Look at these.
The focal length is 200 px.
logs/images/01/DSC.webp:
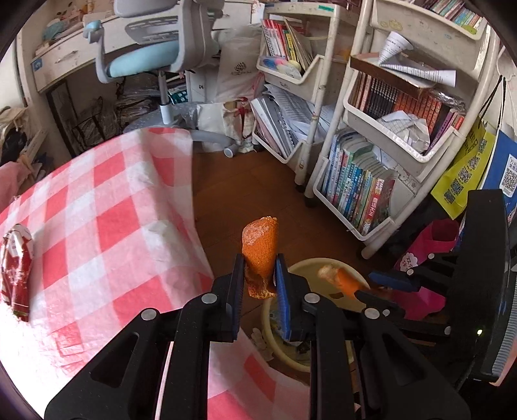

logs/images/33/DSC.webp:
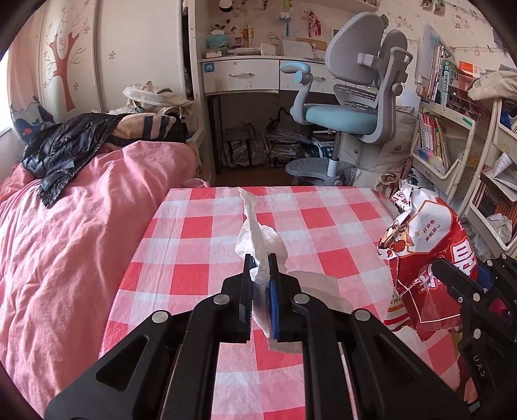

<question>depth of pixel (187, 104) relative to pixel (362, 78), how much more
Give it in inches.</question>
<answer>12.7 inches</answer>
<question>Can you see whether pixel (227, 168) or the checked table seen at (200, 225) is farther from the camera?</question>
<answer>pixel (227, 168)</answer>
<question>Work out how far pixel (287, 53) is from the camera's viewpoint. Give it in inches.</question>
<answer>44.0 inches</answer>
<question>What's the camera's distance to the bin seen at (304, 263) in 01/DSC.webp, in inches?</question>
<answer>13.7 inches</answer>
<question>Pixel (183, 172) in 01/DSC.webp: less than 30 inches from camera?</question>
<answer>yep</answer>
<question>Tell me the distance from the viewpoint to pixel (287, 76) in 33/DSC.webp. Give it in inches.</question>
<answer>35.3 inches</answer>
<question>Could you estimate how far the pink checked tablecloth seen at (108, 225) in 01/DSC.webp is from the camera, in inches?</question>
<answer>6.9 inches</answer>
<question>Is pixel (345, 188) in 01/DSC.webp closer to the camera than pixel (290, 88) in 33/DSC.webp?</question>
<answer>yep</answer>
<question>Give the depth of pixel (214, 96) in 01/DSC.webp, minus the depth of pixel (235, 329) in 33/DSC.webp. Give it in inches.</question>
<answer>26.2 inches</answer>
